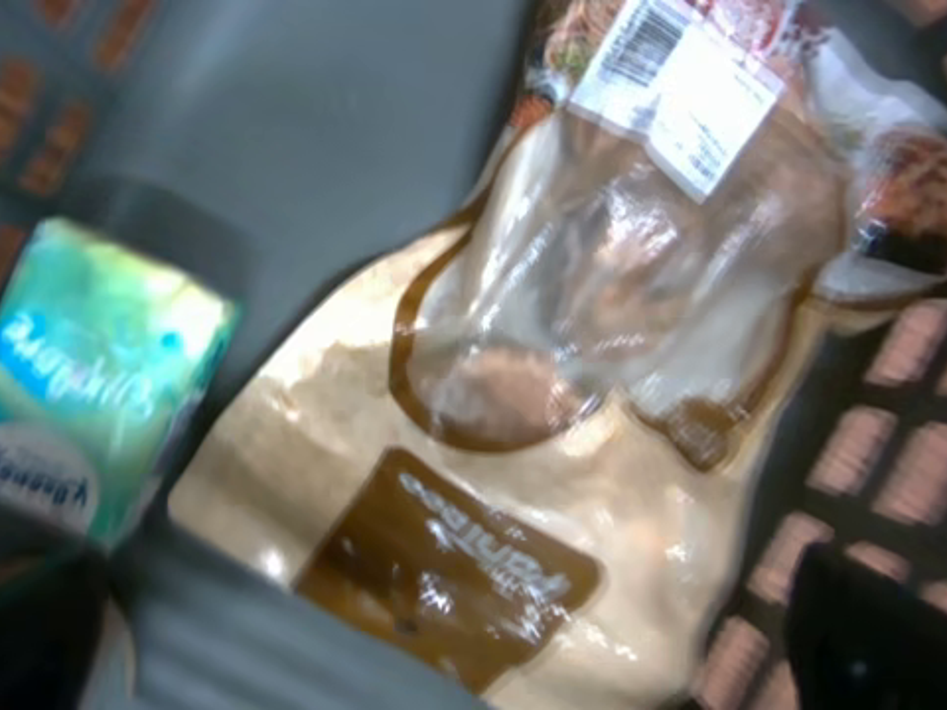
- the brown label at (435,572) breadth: 7 cm.
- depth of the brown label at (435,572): 19 cm.
